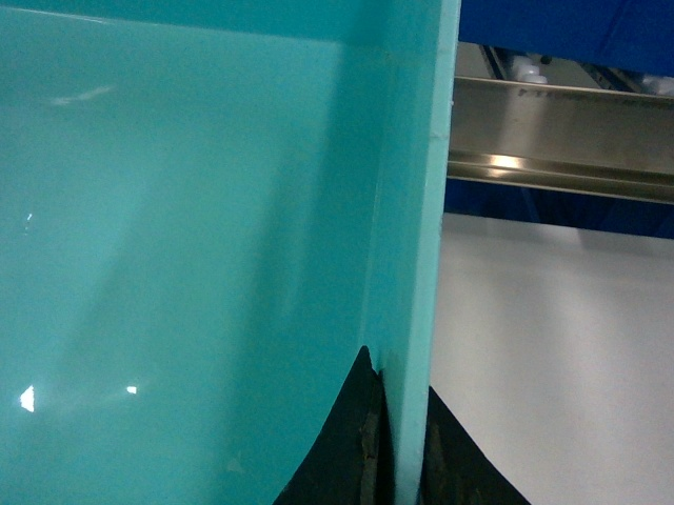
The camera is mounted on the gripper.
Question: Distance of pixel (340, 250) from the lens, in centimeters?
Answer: 18.5 centimetres.

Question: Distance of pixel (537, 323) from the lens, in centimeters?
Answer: 41.6 centimetres.

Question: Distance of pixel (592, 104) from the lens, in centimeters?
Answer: 35.6 centimetres.

